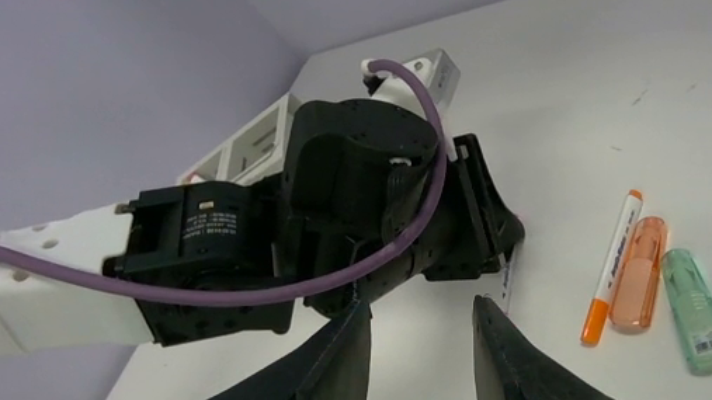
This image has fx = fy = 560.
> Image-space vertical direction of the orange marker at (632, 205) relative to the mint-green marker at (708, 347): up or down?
up
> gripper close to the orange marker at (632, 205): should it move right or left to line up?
right
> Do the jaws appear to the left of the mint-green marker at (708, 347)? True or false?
True.
